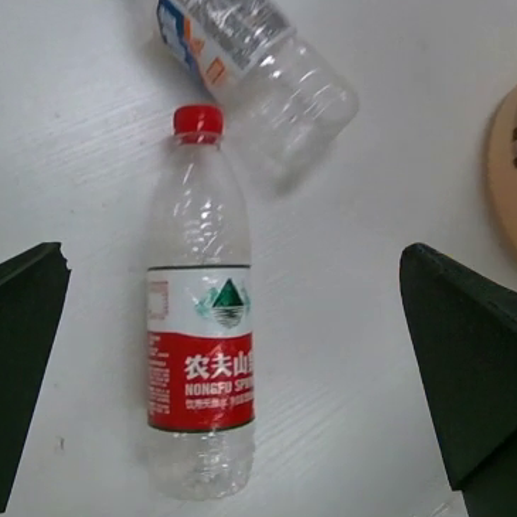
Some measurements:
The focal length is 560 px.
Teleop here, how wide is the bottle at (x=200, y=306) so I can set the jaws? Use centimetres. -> Around 5.8 cm, I'd say.
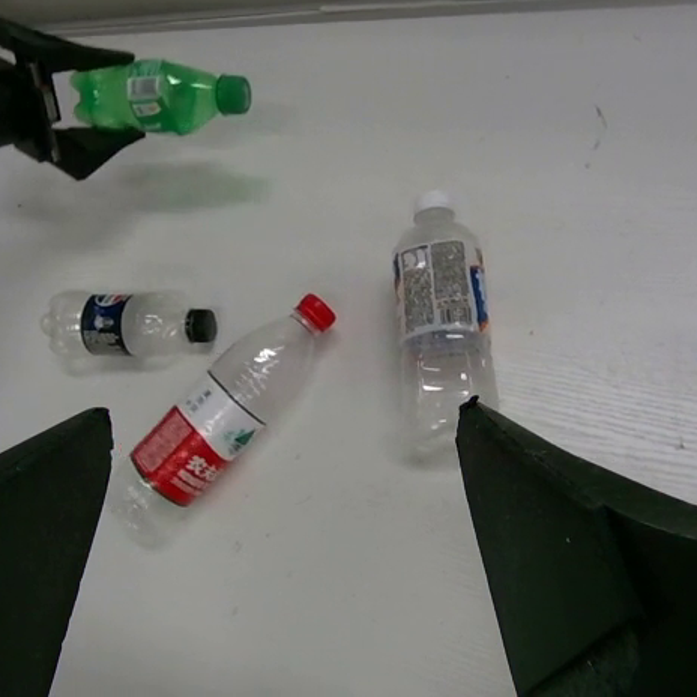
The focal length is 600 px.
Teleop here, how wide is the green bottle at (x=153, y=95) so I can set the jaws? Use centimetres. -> Around 5.5 cm, I'd say.
